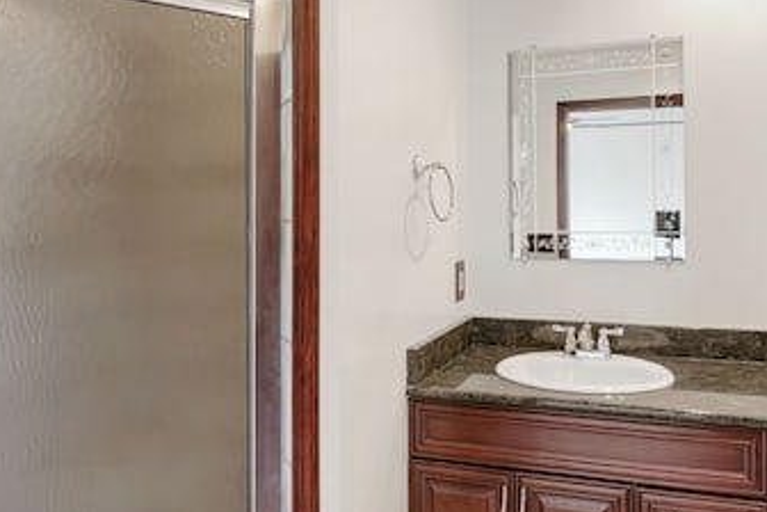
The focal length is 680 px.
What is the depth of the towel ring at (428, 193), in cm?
220.7
